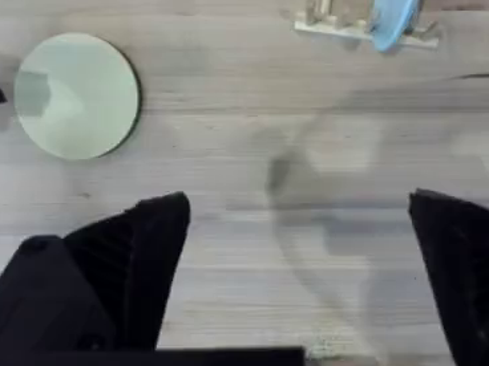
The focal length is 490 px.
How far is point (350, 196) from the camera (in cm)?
45.2
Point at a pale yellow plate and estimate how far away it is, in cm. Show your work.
Pixel: (75, 80)
Edge pixels: (77, 33), (77, 159)
Size in the image = 159 - 33 = 126 px
True size ~ 11.7 cm
Depth = focal length * true size / size in the image = 490 * 11.7 / 126 = 45.5 cm
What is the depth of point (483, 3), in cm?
43.6
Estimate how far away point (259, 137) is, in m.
0.451
